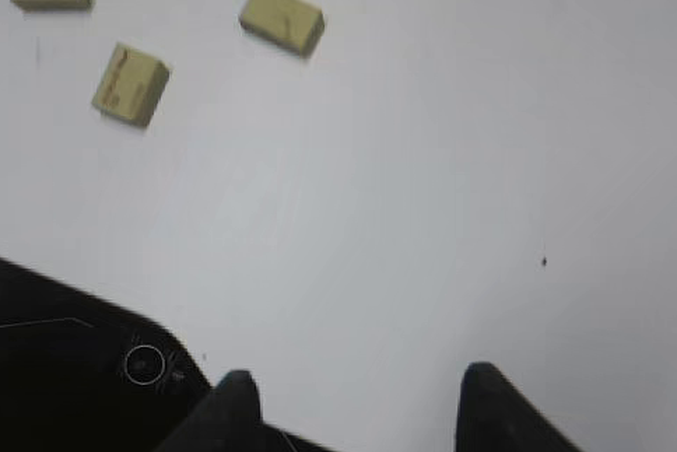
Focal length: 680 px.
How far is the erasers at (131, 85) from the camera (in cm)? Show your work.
Actual size: about 3.1 cm
Edge pixels: (116, 120), (146, 53)
Size in pixels = sqrt((146 - 116)^2 + (120 - 53)^2) = 73 px
Depth = focal length * actual size / size in pixels = 680 * 3.1 / 73 = 28.9 cm
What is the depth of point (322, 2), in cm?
31.0
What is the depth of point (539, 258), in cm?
30.5
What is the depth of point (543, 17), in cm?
31.0
